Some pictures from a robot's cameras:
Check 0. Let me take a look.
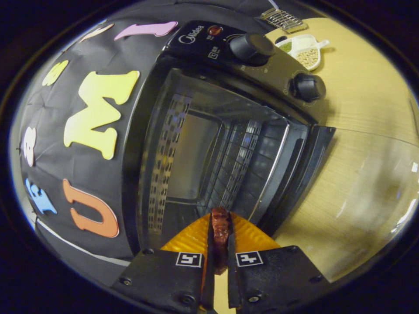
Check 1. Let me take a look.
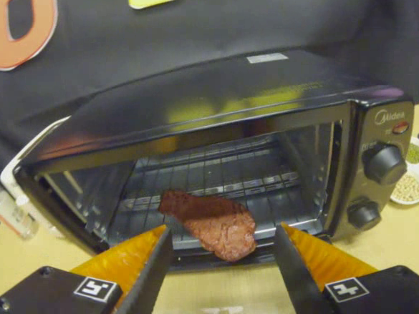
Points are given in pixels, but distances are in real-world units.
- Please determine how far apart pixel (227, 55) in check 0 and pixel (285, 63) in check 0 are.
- About 56 mm apart.
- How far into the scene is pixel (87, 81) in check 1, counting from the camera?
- I'd say 453 mm.
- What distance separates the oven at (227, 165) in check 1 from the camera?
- The camera is 335 mm from the oven at (227, 165) in check 1.
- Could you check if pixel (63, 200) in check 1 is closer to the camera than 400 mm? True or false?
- true
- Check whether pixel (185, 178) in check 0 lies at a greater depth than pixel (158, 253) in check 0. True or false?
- true
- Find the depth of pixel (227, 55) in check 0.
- About 73 mm.
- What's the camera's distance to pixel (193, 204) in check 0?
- Its depth is about 354 mm.
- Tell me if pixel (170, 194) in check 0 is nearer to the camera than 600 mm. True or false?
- true
